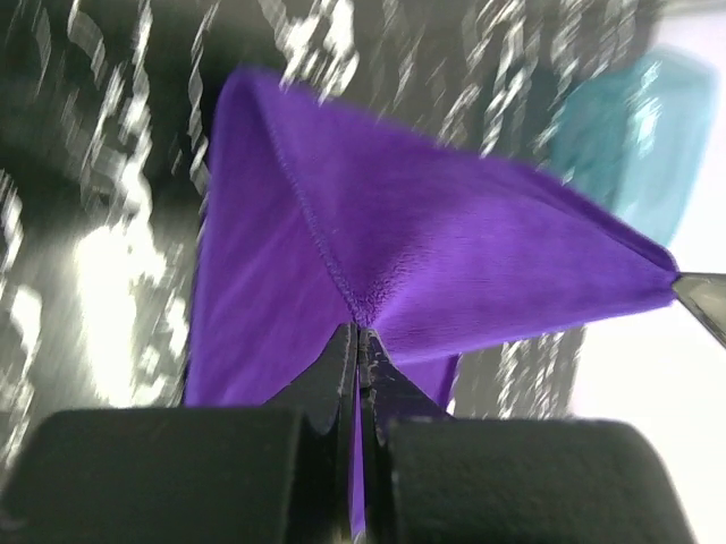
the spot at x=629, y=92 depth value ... 610 millimeters
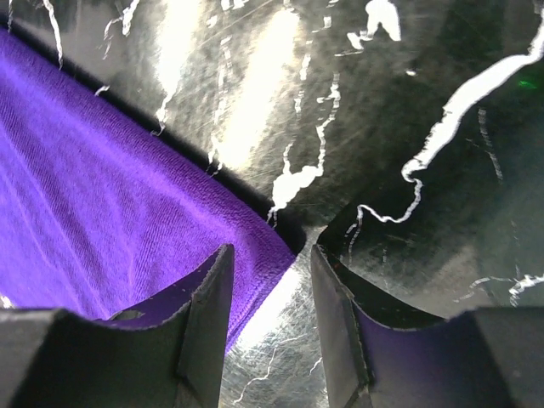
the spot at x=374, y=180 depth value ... 126 millimeters
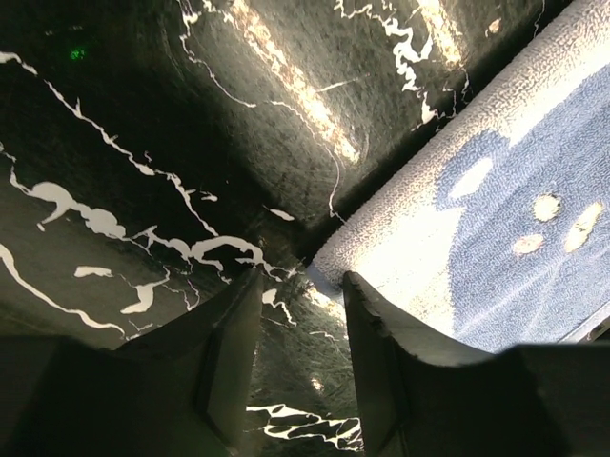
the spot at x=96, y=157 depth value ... 110 millimeters
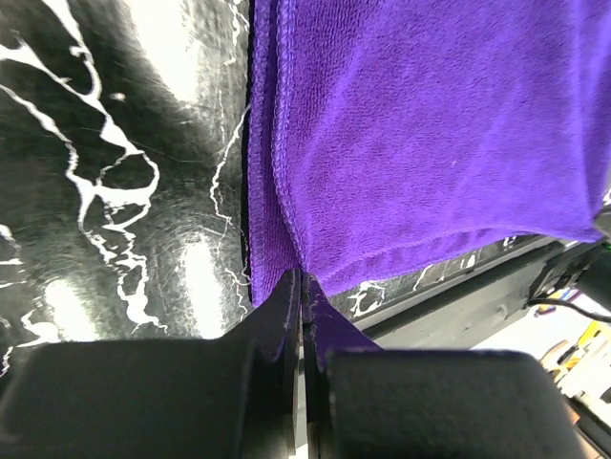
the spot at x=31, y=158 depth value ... 105 millimeters
